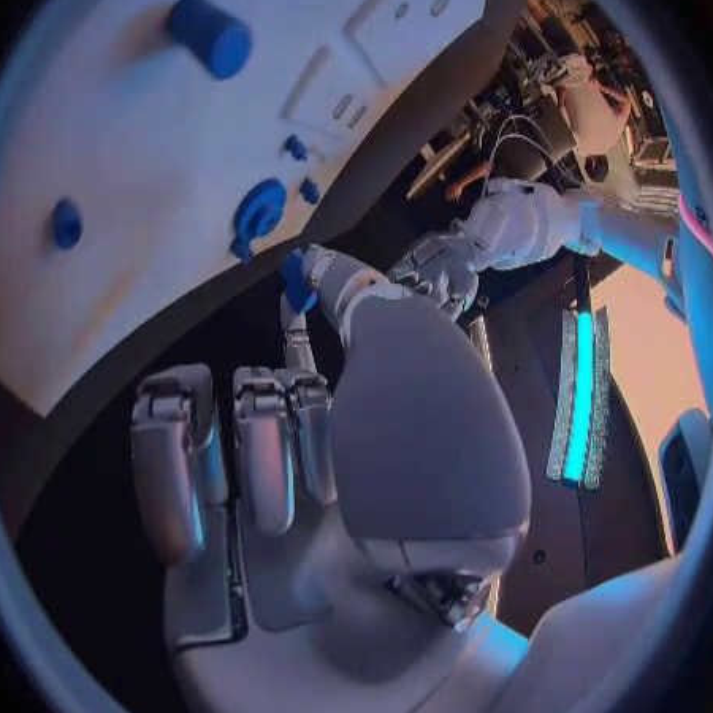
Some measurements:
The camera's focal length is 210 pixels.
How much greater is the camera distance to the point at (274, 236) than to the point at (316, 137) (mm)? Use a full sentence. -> The point at (274, 236) sits deeper in the scene than the point at (316, 137), by 111 millimetres.
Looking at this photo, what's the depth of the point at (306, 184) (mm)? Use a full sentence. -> The scene depth at the point at (306, 184) is 217 millimetres.
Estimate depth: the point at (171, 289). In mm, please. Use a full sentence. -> The z-distance from the camera to the point at (171, 289) is 152 millimetres.
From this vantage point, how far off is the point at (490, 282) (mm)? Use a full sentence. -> The z-distance from the camera to the point at (490, 282) is 2453 millimetres.
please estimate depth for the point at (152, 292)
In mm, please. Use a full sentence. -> The distance between the lens and the point at (152, 292) is 129 millimetres.
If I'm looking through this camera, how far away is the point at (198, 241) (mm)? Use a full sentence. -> The camera is separated from the point at (198, 241) by 144 millimetres.
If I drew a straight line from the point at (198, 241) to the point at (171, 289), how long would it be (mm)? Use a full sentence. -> The point at (198, 241) and the point at (171, 289) sit about 49 millimetres from each other.
